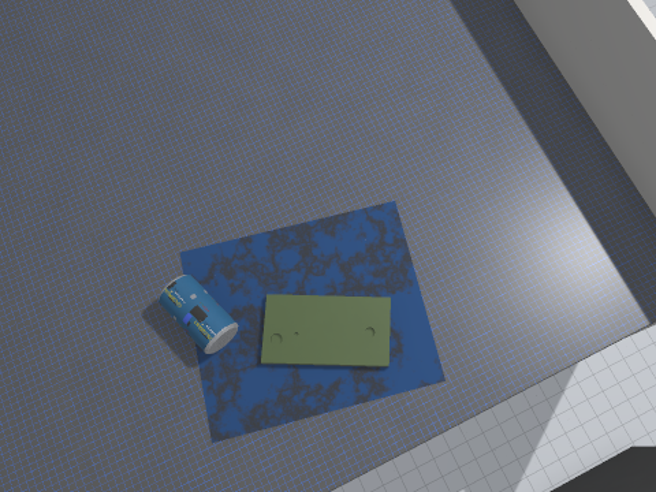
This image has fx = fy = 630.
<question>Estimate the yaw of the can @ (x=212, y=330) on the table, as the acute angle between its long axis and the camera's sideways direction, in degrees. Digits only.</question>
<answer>46</answer>
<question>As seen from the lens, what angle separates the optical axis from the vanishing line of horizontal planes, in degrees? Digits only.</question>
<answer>72</answer>
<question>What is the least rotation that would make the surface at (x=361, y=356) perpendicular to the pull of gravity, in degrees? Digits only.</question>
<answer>0</answer>
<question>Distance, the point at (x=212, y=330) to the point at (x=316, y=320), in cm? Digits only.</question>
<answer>16</answer>
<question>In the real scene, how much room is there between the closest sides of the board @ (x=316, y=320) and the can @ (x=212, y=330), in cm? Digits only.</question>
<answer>4</answer>
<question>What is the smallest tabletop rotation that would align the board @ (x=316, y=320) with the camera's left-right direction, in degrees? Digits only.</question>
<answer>3</answer>
